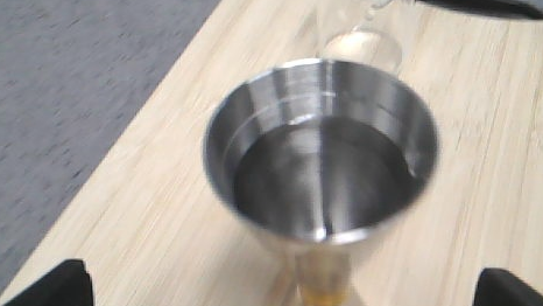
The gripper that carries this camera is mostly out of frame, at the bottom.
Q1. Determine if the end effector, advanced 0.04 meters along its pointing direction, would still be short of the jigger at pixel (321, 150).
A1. no

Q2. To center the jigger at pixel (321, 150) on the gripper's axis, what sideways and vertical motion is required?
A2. right: 0.009 meters, up: 0.023 meters

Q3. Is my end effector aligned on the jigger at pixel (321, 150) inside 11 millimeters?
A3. no

